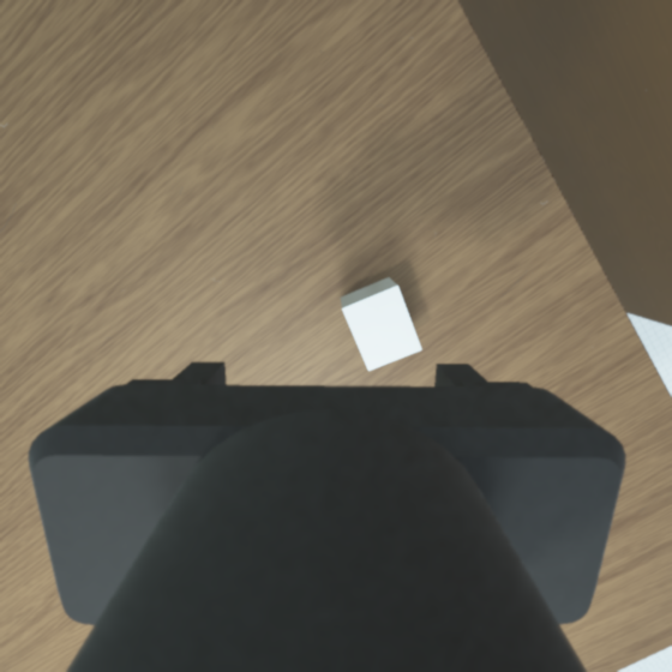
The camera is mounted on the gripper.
Checking: how far is the block at (381,323) from my camera right now (centimeters)? Leave out the unit.
28.2
What's the 3D distance the block at (381,323) to point (263,171) (centimeters)? Leave out the unit.
15.1
Tell me the distance between the camera and point (263,171). Measure in centimeters. Leave out the unit.
28.7
